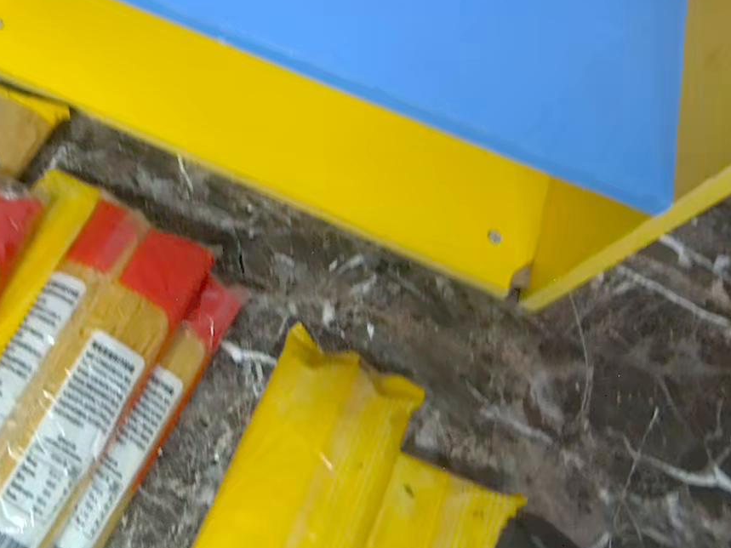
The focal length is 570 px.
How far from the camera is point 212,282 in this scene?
1.192 ft

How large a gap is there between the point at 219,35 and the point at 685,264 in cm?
39.4

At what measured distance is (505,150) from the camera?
0.329 meters

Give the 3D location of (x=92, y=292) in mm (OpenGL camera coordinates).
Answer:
(-159, -11, -309)

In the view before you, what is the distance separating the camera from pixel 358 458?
0.352 m

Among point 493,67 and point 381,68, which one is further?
point 493,67

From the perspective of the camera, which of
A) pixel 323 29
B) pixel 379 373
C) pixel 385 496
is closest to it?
pixel 323 29

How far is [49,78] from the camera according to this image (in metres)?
0.396

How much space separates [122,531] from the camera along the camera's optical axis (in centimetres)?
32.6

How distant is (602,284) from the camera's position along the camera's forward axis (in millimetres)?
491

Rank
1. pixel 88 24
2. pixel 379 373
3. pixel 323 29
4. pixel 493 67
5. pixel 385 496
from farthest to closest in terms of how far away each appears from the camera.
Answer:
pixel 88 24 → pixel 379 373 → pixel 385 496 → pixel 493 67 → pixel 323 29

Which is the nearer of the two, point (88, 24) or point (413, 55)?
point (413, 55)

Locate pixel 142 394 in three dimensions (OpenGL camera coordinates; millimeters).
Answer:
(-131, -67, -324)

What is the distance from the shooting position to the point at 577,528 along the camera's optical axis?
1.366ft

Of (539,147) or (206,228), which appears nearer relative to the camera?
(539,147)

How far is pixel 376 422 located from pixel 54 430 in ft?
0.608

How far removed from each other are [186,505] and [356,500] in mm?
100

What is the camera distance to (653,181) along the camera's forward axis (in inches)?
13.35

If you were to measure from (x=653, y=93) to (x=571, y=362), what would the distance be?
0.582 ft

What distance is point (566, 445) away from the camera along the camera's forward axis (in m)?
0.434

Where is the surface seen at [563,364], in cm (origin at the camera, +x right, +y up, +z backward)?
(12.7, -5.5, -45.5)

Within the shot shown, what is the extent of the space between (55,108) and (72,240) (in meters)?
0.112

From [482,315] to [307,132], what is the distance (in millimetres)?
179
